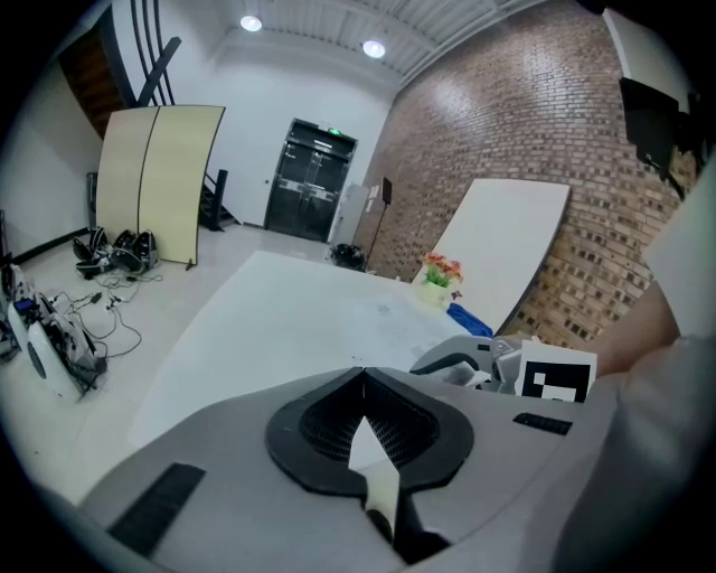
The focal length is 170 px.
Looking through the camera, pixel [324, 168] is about 4.23 m away.
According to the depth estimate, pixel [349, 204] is 4.00 m from the camera.
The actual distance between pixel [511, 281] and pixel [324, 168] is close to 5.11 m.
